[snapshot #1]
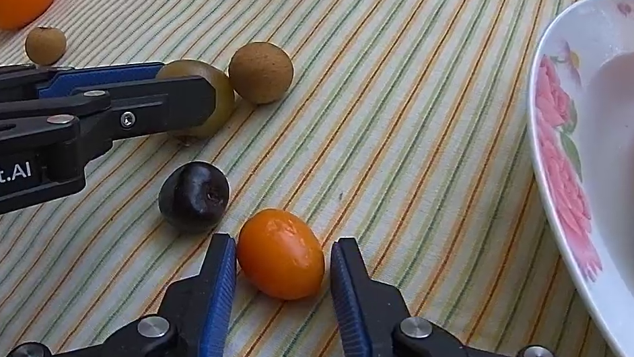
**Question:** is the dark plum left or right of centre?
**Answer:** left

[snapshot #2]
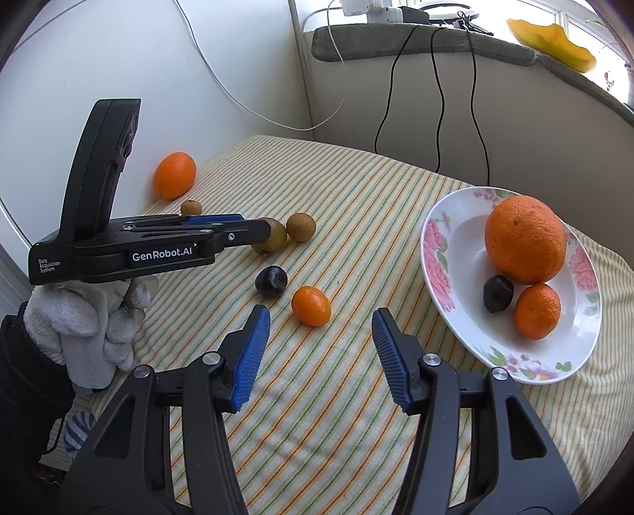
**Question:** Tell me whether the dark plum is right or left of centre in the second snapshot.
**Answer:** right

